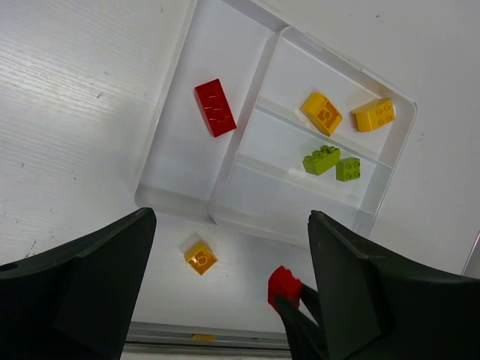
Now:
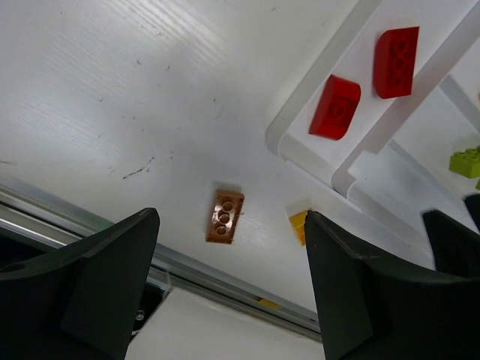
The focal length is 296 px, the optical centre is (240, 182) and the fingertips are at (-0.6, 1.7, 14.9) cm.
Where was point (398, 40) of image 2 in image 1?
[207, 92]
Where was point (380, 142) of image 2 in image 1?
[227, 171]
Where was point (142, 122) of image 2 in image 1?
[14, 215]
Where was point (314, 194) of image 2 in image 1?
[196, 228]
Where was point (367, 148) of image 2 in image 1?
[221, 178]
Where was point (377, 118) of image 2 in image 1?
[224, 151]
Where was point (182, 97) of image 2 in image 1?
[44, 184]
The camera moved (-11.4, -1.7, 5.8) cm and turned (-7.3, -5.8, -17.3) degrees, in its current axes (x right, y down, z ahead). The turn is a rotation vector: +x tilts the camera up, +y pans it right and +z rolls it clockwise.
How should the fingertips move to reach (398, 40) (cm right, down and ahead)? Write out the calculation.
Match in image 1: (207, 92)
Lens distortion: small
Without the rotation = (207, 92) rotated by (7.3, 5.8, 17.3) degrees = (271, 48)
Disparity in x = 271 - 398 = -127 px
Pixels from centre = 271 - 240 = 31 px
Depth = (focal length × move right - pixels from centre × move ahead) / disparity = (296 × (-11.4) - 31 × 5.8) / (-127) = (-3374.4 - 179.8) / (-127) = -3554.2 / (-127) = 28.0 cm
Right of the camera ≈ 15.2 cm
Down from the camera ≈ -13.6 cm
Offset = (right, down, depth) - fingertips = (15.2, -13.6, 28.0) - (-0.6, 1.7, 14.9) = (15.8, -15.3, 13.1) cm
Between the fingers? no
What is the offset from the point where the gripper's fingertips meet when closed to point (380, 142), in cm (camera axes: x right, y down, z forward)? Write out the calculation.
Match in image 1: (227, 171)
Lens distortion: small
Without the rotation = (227, 171) rotated by (7.3, 5.8, 17.3) degrees = (266, 134)
Disparity in x = 266 - 380 = -114 px
Pixels from centre = 266 - 240 = 26 px
Depth = (focal length × move right - pixels from centre × move ahead) / disparity = (296 × (-11.4) - 26 × 5.8) / (-114) = (-3374.4 - 150.8) / (-114) = -3525.2 / (-114) = 30.9 cm
Right of the camera ≈ 14.8 cm
Down from the camera ≈ -4.2 cm
Offset = (right, down, depth) - fingertips = (14.8, -4.2, 30.9) - (-0.6, 1.7, 14.9) = (15.4, -5.9, 16.0) cm
Between the fingers? no
